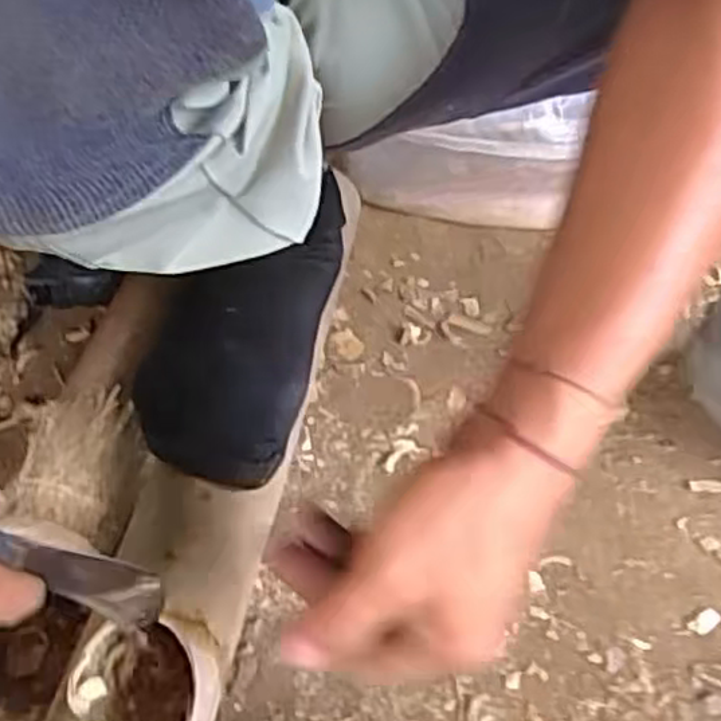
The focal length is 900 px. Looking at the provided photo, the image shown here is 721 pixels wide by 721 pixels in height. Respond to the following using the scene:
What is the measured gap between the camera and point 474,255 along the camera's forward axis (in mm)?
746

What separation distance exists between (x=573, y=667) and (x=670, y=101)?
326 millimetres

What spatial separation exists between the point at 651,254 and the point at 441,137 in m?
0.419

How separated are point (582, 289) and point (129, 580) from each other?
214 mm

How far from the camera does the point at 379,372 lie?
0.660 metres

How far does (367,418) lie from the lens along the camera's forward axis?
631mm

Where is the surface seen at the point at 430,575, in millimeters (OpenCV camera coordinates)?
(23, 74, 312)

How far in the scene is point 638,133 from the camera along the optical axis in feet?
1.112

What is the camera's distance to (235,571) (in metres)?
0.452

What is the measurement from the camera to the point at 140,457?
53.0 cm

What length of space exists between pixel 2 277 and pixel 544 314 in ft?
1.644

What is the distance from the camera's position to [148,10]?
0.696ft

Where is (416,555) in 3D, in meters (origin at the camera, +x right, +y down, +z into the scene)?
(0.018, 0.067, 0.313)

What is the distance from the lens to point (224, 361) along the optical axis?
0.494 m

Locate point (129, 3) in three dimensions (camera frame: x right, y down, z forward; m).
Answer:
(-0.054, -0.082, 0.208)

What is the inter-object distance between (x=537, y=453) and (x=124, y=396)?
0.291 metres

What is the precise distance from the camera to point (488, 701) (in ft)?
1.653

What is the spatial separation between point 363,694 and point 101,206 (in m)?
0.347
